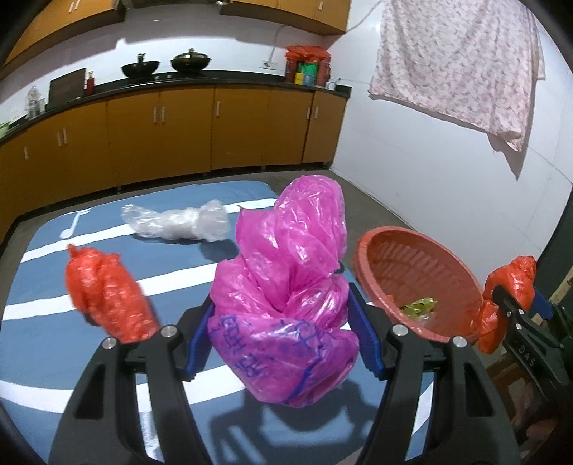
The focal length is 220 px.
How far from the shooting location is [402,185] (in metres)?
1.43

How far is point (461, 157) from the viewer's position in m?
0.97

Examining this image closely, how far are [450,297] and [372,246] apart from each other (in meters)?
0.21

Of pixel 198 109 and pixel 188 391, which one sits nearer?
pixel 188 391

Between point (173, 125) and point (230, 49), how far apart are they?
3.218ft

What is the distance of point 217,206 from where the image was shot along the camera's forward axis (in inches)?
9.79

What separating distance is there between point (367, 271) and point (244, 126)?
4.920 feet

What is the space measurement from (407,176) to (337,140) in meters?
0.81

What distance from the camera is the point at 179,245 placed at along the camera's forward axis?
0.940ft

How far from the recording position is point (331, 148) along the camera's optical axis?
1.95m

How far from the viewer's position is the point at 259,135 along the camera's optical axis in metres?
1.56

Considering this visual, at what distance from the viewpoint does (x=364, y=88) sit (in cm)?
147.4

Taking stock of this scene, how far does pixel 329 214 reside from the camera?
114 mm

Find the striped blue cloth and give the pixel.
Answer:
[47, 272]

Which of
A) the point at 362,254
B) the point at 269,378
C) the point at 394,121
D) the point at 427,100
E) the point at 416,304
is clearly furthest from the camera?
the point at 394,121

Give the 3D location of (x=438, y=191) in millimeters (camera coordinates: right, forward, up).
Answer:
(1005, 1178, 277)

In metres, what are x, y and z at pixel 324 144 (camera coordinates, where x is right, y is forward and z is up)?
(0.351, 1.876, 0.819)

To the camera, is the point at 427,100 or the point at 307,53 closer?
the point at 427,100

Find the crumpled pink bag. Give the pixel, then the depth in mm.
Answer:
[287, 297], 90 mm
